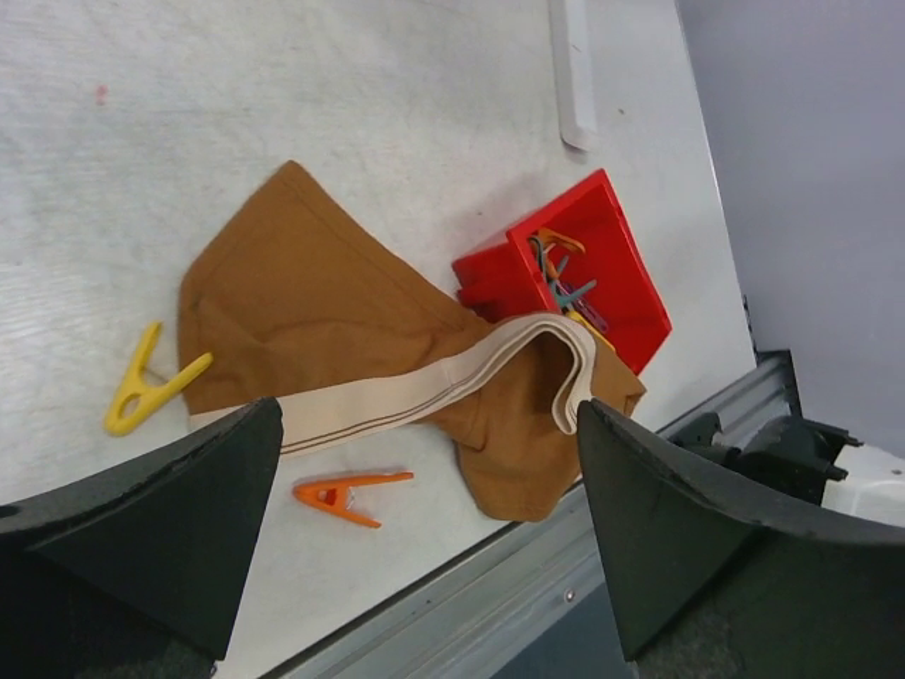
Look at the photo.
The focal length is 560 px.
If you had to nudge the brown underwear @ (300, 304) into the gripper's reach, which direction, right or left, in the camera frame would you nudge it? right
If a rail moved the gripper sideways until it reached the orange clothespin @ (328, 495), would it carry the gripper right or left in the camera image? left
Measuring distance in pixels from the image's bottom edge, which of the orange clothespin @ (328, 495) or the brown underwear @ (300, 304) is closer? the orange clothespin
